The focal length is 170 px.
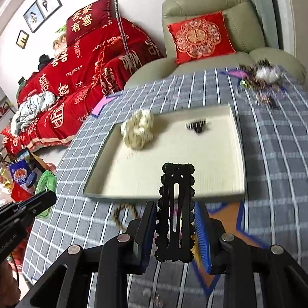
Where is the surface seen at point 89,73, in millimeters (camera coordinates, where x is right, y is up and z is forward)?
(-708, 864, 1569)

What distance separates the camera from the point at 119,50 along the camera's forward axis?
1071mm

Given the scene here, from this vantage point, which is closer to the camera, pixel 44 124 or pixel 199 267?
pixel 199 267

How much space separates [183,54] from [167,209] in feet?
3.659

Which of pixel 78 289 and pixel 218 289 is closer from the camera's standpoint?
pixel 78 289

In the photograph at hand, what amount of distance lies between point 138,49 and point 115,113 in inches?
41.31

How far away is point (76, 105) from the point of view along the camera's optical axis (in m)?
1.290

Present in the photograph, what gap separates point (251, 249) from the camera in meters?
0.064

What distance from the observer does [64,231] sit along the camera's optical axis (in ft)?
0.998

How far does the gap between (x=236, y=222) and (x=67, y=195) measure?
37.8 centimetres

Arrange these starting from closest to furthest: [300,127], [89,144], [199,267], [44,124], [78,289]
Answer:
[78,289] < [199,267] < [300,127] < [89,144] < [44,124]

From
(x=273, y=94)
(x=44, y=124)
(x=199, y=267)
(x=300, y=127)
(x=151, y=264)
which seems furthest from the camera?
(x=44, y=124)

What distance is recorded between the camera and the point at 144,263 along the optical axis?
0.220 feet

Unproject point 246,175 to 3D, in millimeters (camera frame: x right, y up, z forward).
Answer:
(146, -32, 234)

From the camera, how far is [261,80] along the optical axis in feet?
1.159

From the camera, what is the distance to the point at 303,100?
0.279 meters

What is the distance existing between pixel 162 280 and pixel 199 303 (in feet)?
0.197

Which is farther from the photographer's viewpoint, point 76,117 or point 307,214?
point 76,117

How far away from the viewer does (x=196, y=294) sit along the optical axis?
0.151m

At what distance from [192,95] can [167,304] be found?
47.4cm

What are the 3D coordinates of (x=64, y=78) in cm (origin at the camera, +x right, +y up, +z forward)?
(-113.1, 93.3, 171.3)

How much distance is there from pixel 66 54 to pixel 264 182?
2.206 m

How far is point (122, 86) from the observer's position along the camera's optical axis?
1.048m
